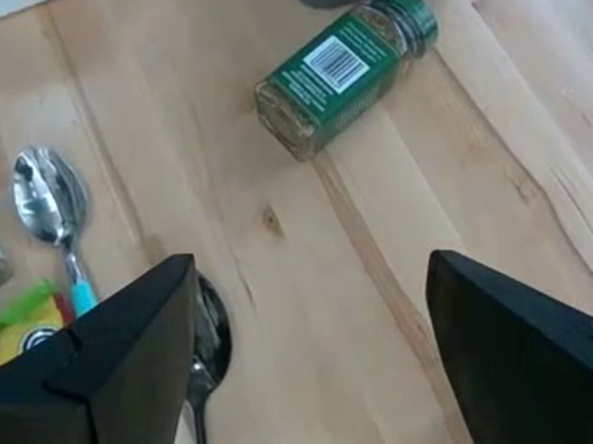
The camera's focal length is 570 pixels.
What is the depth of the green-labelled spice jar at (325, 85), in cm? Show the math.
True size ≈ 11.3 cm
Edge pixels: (271, 132), (422, 2)
Apparent size = √((422 − 271)² + (132 − 2)²) = 199 px
Depth = focal length × true size / apparent size = 570 × 11.3 / 199 = 32.4 cm
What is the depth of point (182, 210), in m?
0.33
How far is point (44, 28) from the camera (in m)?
0.37
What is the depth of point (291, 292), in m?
0.31
